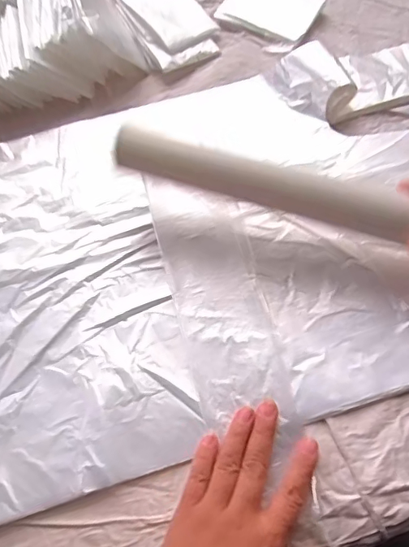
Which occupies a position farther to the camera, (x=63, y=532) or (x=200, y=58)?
(x=200, y=58)

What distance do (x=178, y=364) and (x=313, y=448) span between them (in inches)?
4.33

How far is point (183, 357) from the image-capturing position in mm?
369

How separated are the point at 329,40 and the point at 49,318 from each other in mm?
374

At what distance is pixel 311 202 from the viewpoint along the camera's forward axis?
37.8 cm

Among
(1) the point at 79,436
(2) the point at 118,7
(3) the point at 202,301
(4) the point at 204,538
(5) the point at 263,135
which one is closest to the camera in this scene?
(4) the point at 204,538

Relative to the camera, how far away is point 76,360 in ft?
1.217

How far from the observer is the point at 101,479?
333 millimetres

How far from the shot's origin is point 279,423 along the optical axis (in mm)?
348

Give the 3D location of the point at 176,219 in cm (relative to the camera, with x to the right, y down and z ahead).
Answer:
(-2.3, -4.3, 41.9)

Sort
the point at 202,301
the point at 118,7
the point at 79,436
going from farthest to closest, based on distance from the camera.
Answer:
1. the point at 118,7
2. the point at 202,301
3. the point at 79,436

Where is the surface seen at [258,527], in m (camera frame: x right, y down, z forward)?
(0.033, 0.156, 0.306)

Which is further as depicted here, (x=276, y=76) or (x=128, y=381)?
(x=276, y=76)

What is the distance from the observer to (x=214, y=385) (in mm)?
360

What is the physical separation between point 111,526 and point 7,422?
10.2 centimetres

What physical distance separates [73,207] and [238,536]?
0.279 metres

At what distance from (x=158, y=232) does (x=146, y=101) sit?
0.146 meters

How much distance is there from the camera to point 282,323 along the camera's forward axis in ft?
1.243

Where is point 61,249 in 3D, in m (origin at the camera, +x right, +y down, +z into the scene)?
(-0.114, -0.018, 0.409)

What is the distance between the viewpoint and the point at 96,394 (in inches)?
14.10

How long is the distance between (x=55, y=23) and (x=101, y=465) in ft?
1.219

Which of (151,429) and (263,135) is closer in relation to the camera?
(151,429)

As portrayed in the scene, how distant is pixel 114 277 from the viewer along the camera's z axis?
0.400m
